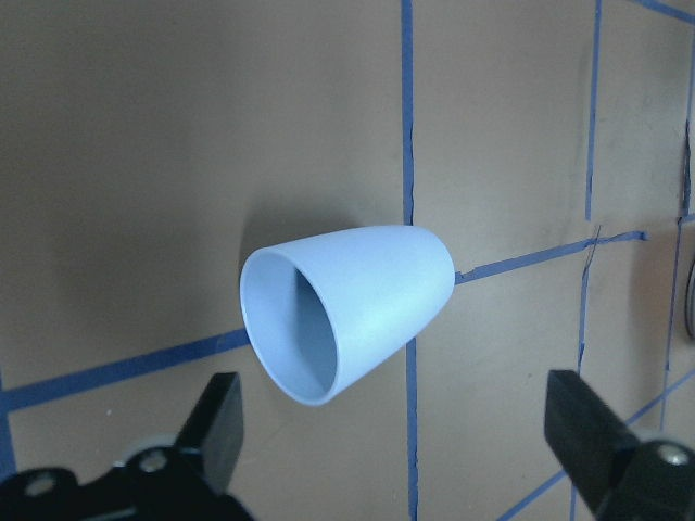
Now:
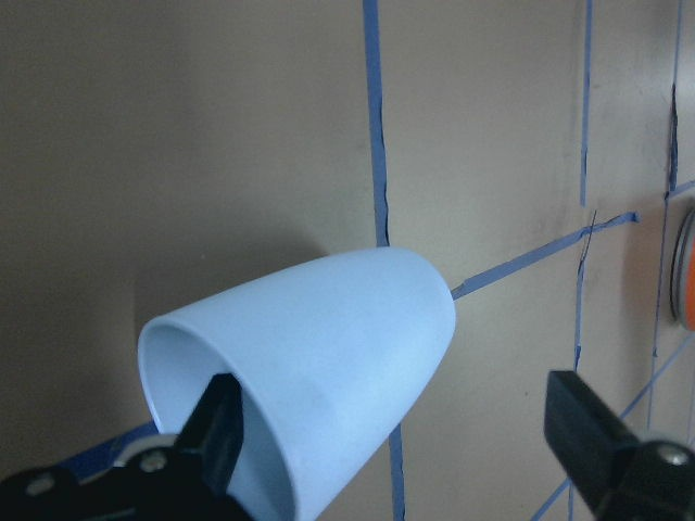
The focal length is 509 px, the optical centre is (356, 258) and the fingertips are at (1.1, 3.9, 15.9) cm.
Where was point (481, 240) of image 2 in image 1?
[490, 237]
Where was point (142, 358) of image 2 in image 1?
[244, 277]
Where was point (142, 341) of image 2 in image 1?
[247, 265]
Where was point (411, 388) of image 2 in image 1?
[415, 315]
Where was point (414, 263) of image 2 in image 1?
[429, 238]
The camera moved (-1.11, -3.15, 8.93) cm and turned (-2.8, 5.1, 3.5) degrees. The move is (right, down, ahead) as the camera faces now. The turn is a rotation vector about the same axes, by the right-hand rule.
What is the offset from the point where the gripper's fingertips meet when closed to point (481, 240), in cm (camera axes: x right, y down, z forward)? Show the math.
Same point in image 1: (490, 237)
Lens distortion: small
Without the rotation = (490, 237) rotated by (2.8, -5.1, -3.5) degrees = (441, 206)
Disparity in x = 441 - 481 = -40 px
Pixels from centre = 441 - 356 = 85 px
Depth = (focal length * move right - pixels from centre * move ahead) / disparity = (509 * (-1.11) - 85 * 8.93) / (-40) = (-564.99 - 759.05) / (-40) = -1324.04 / (-40) = 33.1 cm
Right of the camera = (x - centre x) * depth / focal length = (481 - 356) * 33.1 / 509 = 8.1 cm
Down from the camera = (y - centre y) * depth / focal length = (240 - 258) * 33.1 / 509 = -1.2 cm
Offset = (right, down, depth) - fingertips = (8.1, -1.2, 33.1) - (1.1, 3.9, 15.9) = (7.0, -5.1, 17.2) cm
If I closed now, would that point be between the fingertips? no
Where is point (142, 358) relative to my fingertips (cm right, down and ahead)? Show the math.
Same point in image 1: (244, 277)
Lens distortion: small
Without the rotation = (244, 277) rotated by (2.8, -5.1, -3.5) degrees = (196, 261)
Disparity in y = 261 - 358 = -97 px
Pixels from centre = 261 - 258 = 3 px
Depth = (focal length * move down - pixels from centre * move ahead) / disparity = (509 * (-3.15) - 3 * 8.93) / (-97) = (-1603.35 - 26.79) / (-97) = -1630.14 / (-97) = 16.8 cm
Right of the camera = (x - centre x) * depth / focal length = (142 - 356) * 16.8 / 509 = -7.1 cm
Down from the camera = (y - centre y) * depth / focal length = (358 - 258) * 16.8 / 509 = 3.3 cm
Offset = (right, down, depth) - fingertips = (-7.1, 3.3, 16.8) - (1.1, 3.9, 15.9) = (-8.2, -0.6, 0.9) cm
If I closed now, would that point be between the fingertips? no
